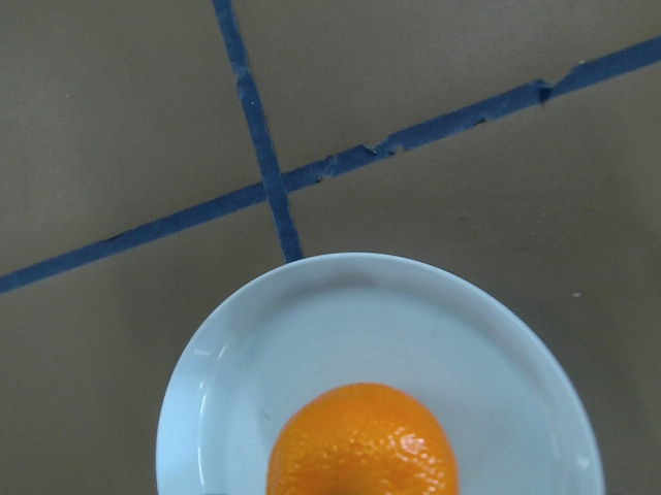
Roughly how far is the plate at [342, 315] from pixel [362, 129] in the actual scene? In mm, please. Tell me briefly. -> Straight-line distance, the plate at [342, 315] to pixel [362, 129]: 86 millimetres.
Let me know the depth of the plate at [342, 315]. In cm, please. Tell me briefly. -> The plate at [342, 315] is at a depth of 21.7 centimetres.
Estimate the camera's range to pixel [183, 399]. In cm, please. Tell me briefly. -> Pixel [183, 399] lies at roughly 22.6 centimetres from the camera.
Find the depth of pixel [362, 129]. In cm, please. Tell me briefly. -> The camera sees pixel [362, 129] at a depth of 22.2 centimetres.
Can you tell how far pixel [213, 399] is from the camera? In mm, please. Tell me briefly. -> Seen from the camera, pixel [213, 399] lies at a depth of 230 millimetres.
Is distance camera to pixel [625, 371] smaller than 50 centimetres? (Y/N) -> Y
